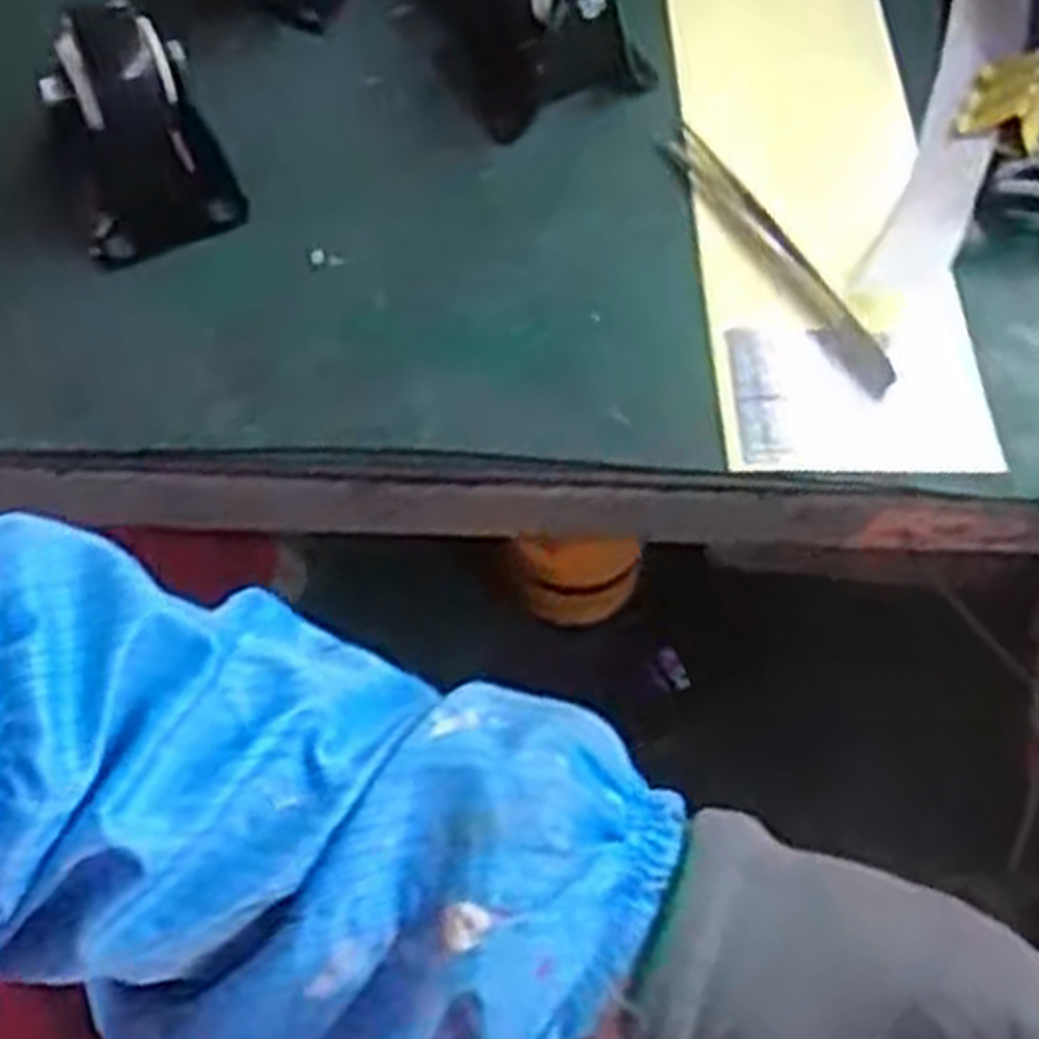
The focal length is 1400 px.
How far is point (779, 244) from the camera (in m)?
0.47
